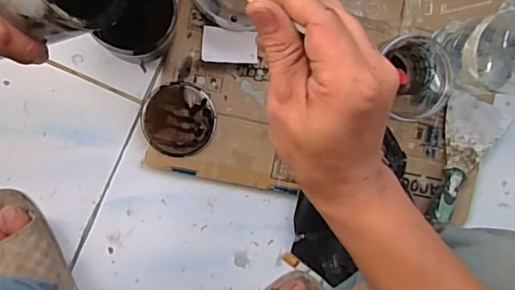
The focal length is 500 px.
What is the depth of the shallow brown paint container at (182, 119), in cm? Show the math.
Endpoints: (178, 81), (178, 157)
Actual span ≈ 8.9 cm
Apparent span = 157 − 81 = 76 px
Depth = focal length × actual span ÷ apparent span = 500 × 8.9 ÷ 76 = 58.6 cm
